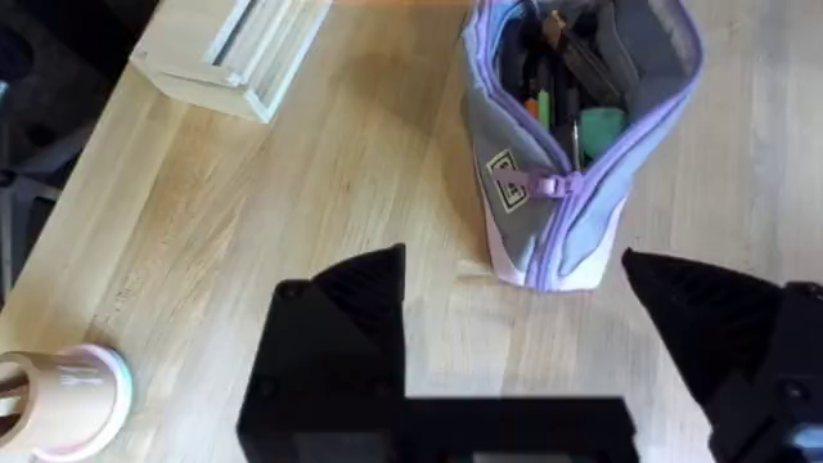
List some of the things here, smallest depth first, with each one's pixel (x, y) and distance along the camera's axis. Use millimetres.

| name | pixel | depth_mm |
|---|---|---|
| gray pencil case | [552, 224] | 273 |
| wooden cup | [62, 403] | 295 |
| green pen | [543, 97] | 344 |
| wooden box | [233, 57] | 380 |

